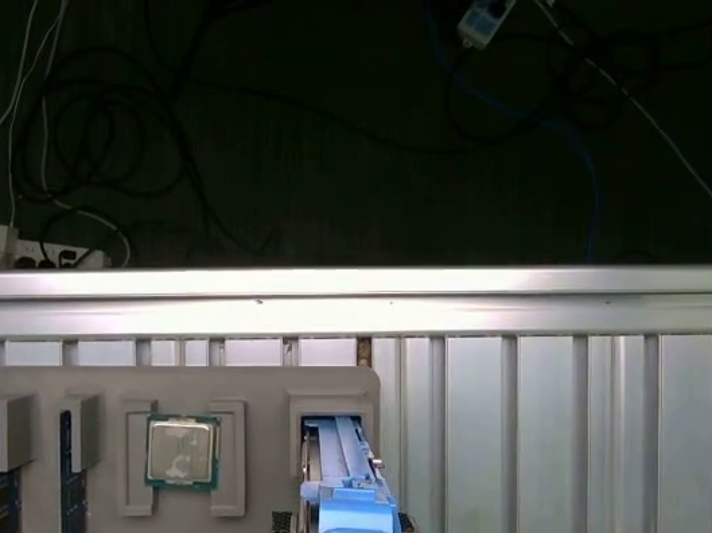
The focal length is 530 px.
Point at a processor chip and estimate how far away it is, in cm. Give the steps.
Pixel: (182, 443)
Edges: (147, 450), (215, 453)
Size in the image = sqrt((215 - 147)^2 + (453 - 450)^2) = 68 px
Real size: about 3.5 cm
Depth = focal length * real size / size in the image = 530 * 3.5 / 68 = 27.3 cm
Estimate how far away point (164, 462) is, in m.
0.269
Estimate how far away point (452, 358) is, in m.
0.292
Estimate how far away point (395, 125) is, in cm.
112.0
